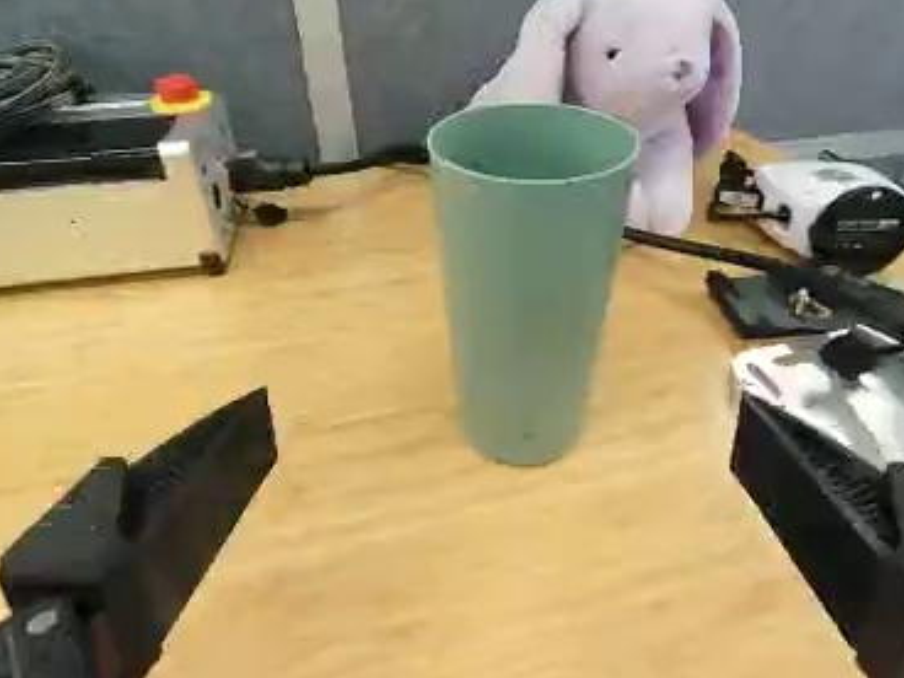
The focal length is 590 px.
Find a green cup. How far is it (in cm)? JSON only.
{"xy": [536, 278], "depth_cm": 23.6}
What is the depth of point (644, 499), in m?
0.297
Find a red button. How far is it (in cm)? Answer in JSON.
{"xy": [175, 89], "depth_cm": 46.2}
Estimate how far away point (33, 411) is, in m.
0.342
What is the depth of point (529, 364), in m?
0.266
